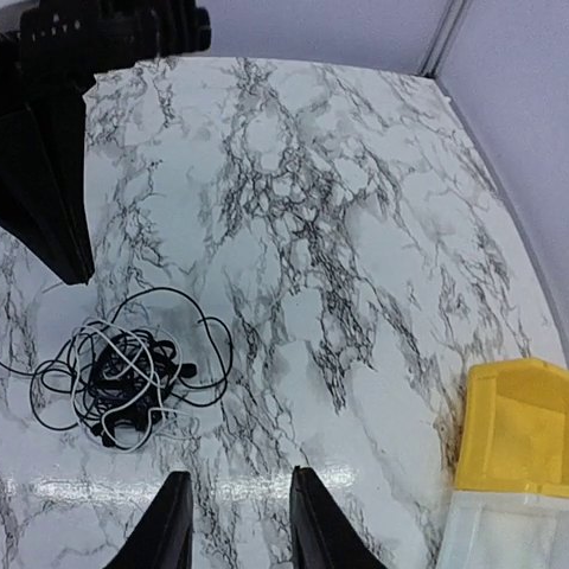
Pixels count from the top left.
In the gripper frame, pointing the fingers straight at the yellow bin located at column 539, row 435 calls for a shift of 0.325 m to the right and 0.210 m down.
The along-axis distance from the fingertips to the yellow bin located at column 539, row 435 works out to 0.168 m.
